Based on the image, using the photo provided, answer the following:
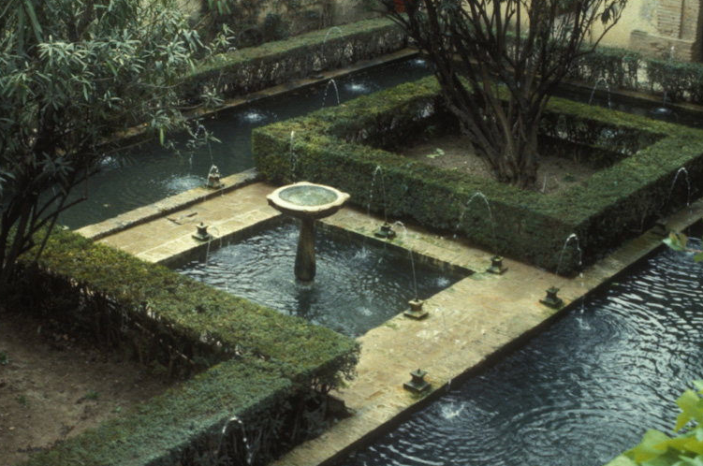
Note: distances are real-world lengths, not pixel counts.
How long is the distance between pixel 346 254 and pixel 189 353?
10.7 feet

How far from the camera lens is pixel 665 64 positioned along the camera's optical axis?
16958mm

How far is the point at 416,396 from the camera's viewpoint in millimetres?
8650

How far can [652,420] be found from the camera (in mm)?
8493

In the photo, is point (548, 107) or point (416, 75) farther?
point (416, 75)

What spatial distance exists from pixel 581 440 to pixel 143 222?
559 cm

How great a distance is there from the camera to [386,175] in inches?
469

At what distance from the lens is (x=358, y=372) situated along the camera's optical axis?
8.97 meters

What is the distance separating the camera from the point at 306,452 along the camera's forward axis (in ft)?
25.7

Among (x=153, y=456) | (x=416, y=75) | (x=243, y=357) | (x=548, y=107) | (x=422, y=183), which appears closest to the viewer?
(x=153, y=456)

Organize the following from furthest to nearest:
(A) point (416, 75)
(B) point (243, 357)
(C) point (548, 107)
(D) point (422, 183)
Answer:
(A) point (416, 75), (C) point (548, 107), (D) point (422, 183), (B) point (243, 357)

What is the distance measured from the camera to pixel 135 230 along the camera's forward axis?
11.6 meters

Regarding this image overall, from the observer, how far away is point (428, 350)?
367 inches

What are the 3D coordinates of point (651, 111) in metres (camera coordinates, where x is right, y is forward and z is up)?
(4.52, 16.79, 1.84)

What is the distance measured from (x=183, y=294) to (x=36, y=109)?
9.90ft

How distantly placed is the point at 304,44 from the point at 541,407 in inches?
396

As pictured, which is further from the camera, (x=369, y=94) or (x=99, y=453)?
(x=369, y=94)

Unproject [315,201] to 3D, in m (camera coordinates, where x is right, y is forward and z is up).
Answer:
(-0.34, 10.44, 0.30)

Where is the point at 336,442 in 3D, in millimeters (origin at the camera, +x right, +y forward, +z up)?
(-113, 7975, -1518)

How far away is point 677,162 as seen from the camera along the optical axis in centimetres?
1249

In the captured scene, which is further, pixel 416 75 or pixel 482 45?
pixel 416 75

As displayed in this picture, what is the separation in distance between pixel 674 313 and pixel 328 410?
3.66m

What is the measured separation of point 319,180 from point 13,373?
5.00 m
